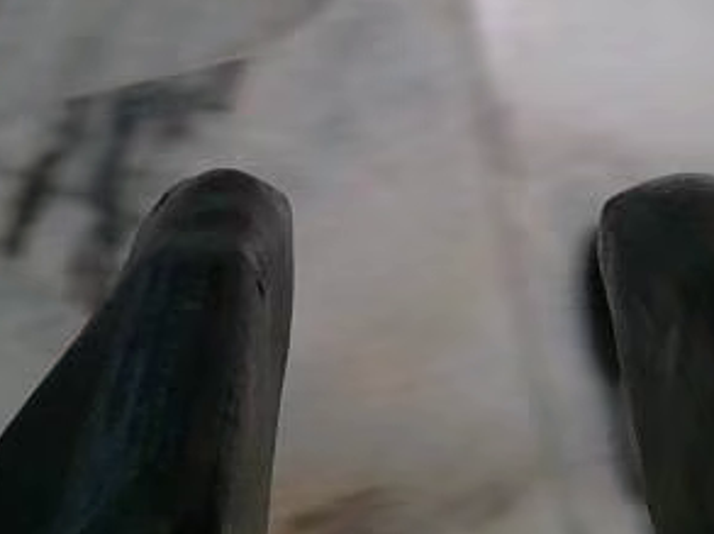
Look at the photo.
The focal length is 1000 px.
Pixel (159, 152) — depth?
approx. 0.666m
What's the z-distance of pixel (520, 140) from the camera?
approx. 0.633m
What is the depth value of pixel (40, 157)?
approx. 0.681m
Could you estimate how far pixel (276, 98) is from the camera?
approx. 0.650m
Looking at this photo, what's the depth of pixel (127, 286)?
approx. 0.077m
Now find how far pixel (347, 174) is from pixel (159, 152).
approx. 0.129m
